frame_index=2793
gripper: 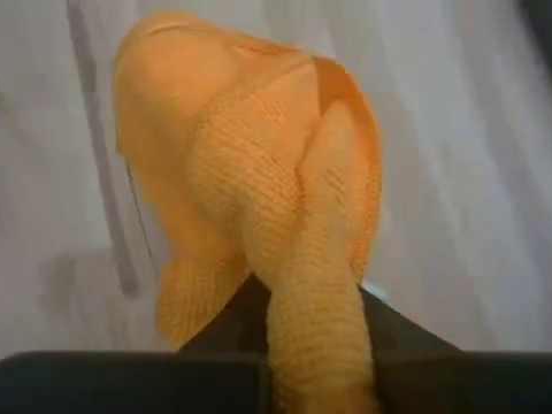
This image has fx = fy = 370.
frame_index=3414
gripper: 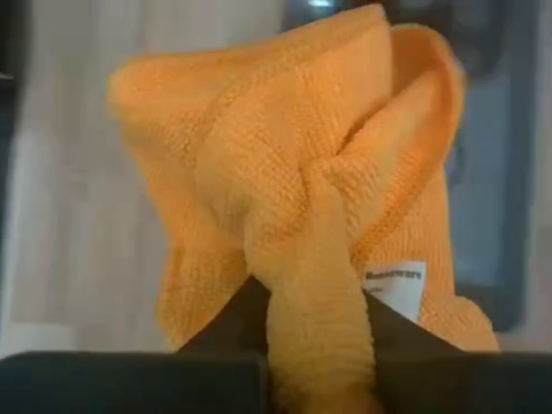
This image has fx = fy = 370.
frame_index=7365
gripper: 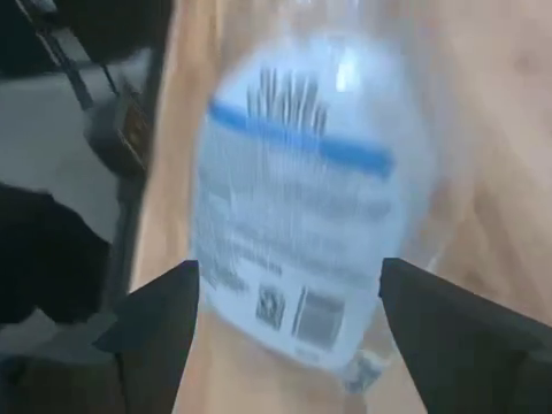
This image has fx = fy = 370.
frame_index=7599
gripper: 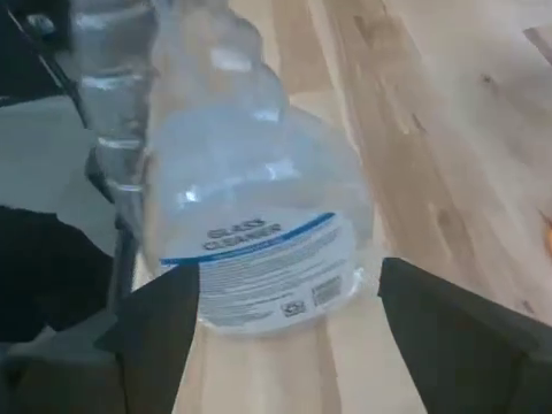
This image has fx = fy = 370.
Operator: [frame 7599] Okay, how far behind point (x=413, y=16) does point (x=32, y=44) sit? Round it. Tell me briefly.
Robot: Roughly 1.07 metres farther from the camera.
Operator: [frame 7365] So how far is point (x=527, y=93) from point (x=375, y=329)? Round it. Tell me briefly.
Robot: Close to 0.22 metres.
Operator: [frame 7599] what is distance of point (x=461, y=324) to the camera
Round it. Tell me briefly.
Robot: About 0.07 metres.
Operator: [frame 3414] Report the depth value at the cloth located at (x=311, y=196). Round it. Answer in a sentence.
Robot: It's roughly 0.10 metres from the lens.
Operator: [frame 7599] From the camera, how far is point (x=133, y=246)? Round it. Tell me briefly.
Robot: 0.30 metres, roughly.
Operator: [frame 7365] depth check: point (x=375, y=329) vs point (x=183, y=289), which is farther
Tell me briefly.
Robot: Point (x=375, y=329), I'd say.
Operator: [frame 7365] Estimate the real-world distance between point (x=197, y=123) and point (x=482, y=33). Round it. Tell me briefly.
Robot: Around 0.26 metres.
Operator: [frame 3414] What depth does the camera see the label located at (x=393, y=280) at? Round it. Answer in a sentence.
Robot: It's 0.12 metres away.
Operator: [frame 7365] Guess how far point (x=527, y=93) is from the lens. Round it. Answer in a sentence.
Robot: I'd estimate 0.29 metres.
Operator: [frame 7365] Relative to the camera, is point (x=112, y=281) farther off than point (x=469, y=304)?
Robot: Yes.
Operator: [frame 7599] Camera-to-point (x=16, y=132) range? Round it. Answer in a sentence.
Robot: I'd estimate 1.62 metres.
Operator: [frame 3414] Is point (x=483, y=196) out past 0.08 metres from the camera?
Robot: Yes.
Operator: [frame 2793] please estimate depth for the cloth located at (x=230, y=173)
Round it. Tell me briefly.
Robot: Looks like 0.10 metres.
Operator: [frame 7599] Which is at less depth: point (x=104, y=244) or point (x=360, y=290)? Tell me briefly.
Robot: point (x=360, y=290)
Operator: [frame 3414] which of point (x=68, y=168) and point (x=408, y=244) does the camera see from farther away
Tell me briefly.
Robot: Farther: point (x=68, y=168)
